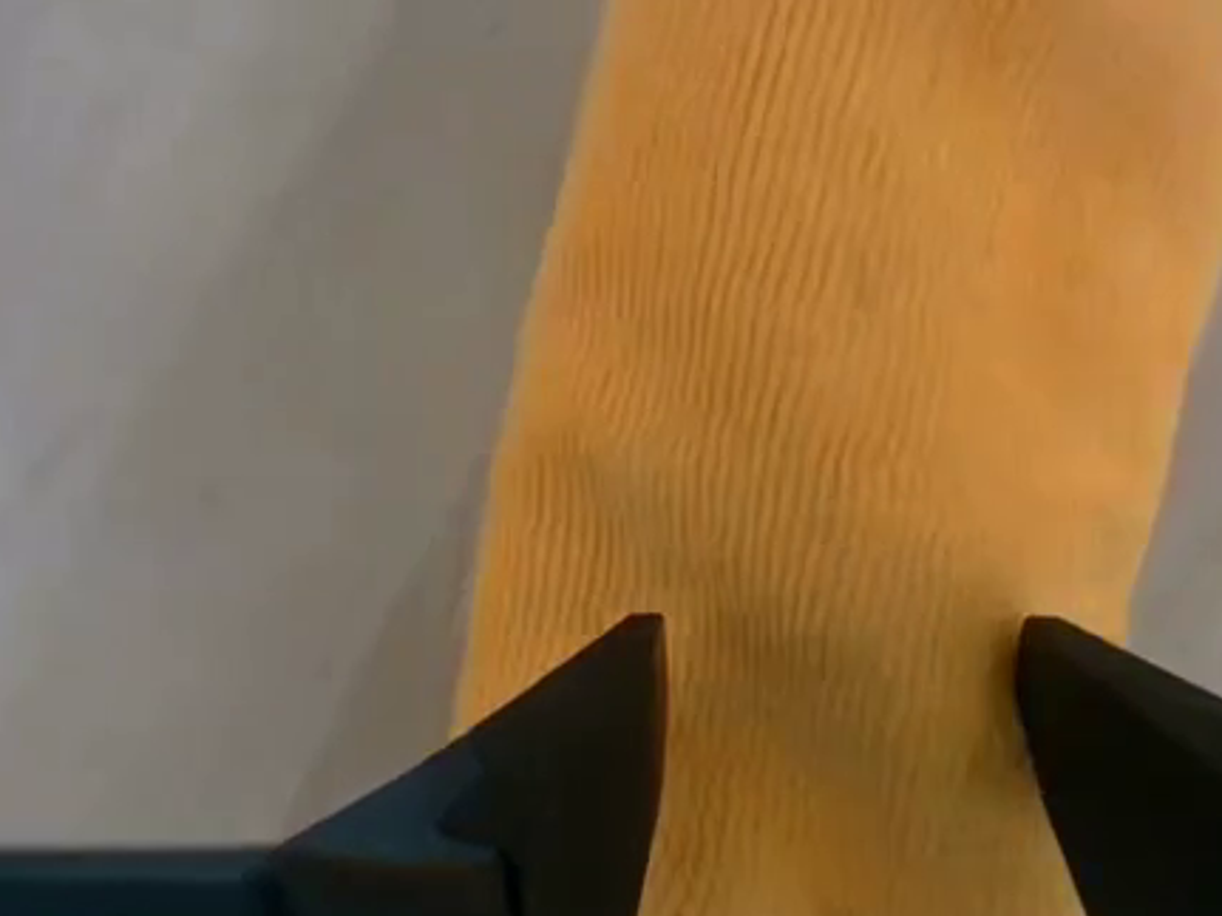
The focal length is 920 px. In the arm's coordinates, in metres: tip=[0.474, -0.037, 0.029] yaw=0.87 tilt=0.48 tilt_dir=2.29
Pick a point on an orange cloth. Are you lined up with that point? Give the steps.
Orange cloth: pixel (883, 486)
Where the gripper would land: (830, 668)
Gap right in the image ≈ 0.006 m
Gap up in the image ≈ 0.022 m
Image right, in the arm's axes = (cos(yaw), sin(yaw)) = (cos(0.87), sin(0.87)) = (0.645, 0.764)
Image up, in the arm's axes = (-sin(yaw), cos(yaw)) = (-0.764, 0.645)
Move = gap right × image right + gap up × image up = 0.006 × (0.645, 0.764) + 0.022 × (-0.764, 0.645) = (-0.013, 0.019) m
Target = tip + move = (0.474, -0.037) + (-0.013, 0.019) = (0.461, -0.018) m
Distance to move = √((-0.013)² + 0.019²) = 0.023 m
Lined up (within 0.02 m)? 0.023 ≥ 0.02, so no
